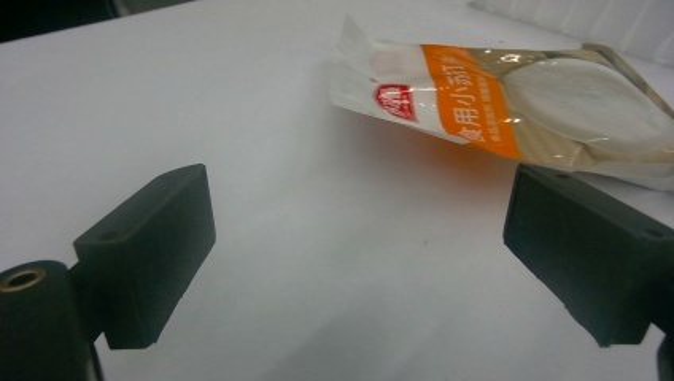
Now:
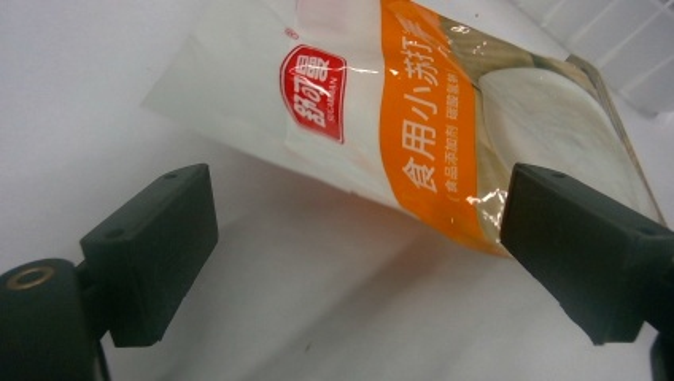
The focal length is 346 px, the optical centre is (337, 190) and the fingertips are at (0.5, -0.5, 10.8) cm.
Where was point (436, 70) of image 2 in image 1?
[468, 77]
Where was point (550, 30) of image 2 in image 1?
[572, 34]
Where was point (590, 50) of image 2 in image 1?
[610, 37]
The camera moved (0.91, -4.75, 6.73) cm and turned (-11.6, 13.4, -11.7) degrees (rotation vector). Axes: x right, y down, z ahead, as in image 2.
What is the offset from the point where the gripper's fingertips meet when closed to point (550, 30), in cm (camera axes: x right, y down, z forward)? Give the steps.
Match in image 1: (572, 34)
Lens distortion: small
Corrected for the turn = (572, 34) rotated by (11.6, -13.4, 11.7) degrees = (516, 13)
Parallax in x = 516 - 550 = -34 px
Pixels from centre = 516 - 337 = 179 px
Depth = (focal length * move right - pixels from centre * move ahead) / parallax = (346 * 0.91 - 179 * 6.73) / (-34) = (314.86 - 1204.67) / (-34) = -889.81 / (-34) = 26.2 cm
Right of the camera ~ 16.3 cm
Down from the camera ~ -12.3 cm
Offset = (right, down, depth) - fingertips = (16.3, -12.3, 26.2) - (0.5, -0.5, 10.8) = (15.8, -11.8, 15.4) cm
Would closing now pinch that exact spot? no
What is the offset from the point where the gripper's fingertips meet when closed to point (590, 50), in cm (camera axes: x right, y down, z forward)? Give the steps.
Match in image 1: (610, 37)
Lens distortion: small
Corrected for the turn = (610, 37) rotated by (11.6, -13.4, 11.7) degrees = (544, 27)
Parallax in x = 544 - 590 = -46 px
Pixels from centre = 544 - 337 = 207 px
Depth = (focal length * move right - pixels from centre * move ahead) / parallax = (346 * 0.91 - 207 * 6.73) / (-46) = (314.86 - 1393.11) / (-46) = -1078.25 / (-46) = 23.4 cm
Right of the camera ~ 17.3 cm
Down from the camera ~ -9.7 cm
Offset = (right, down, depth) - fingertips = (17.3, -9.7, 23.4) - (0.5, -0.5, 10.8) = (16.8, -9.2, 12.6) cm
Would closing now pinch that exact spot? no
